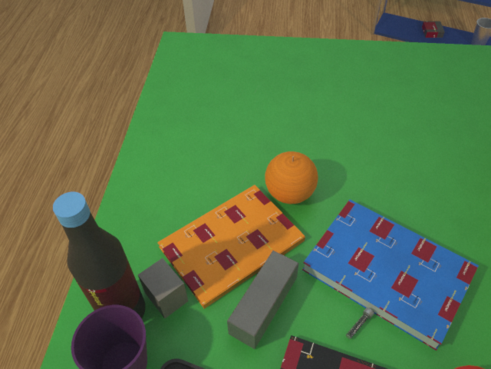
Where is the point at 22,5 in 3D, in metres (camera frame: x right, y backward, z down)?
(-1.067, -2.293, -0.854)

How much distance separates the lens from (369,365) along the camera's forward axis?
56.5cm

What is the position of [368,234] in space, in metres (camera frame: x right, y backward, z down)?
(0.173, -0.673, 0.071)

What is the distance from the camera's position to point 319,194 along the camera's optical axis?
0.744m

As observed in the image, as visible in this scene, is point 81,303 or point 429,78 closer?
point 81,303

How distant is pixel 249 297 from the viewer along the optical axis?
592mm

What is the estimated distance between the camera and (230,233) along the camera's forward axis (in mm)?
689

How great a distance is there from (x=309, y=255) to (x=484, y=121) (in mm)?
432

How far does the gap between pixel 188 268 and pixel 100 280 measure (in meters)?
0.163

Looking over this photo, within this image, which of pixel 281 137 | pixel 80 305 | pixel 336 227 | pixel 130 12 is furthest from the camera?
pixel 130 12

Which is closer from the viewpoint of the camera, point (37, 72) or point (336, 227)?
point (336, 227)

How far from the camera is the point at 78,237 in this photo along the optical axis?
469 millimetres

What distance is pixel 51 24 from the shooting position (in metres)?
2.188

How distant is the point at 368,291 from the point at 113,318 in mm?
320

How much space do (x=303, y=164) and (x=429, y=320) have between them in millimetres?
262

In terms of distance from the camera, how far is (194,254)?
66.8cm

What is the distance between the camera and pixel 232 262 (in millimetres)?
658
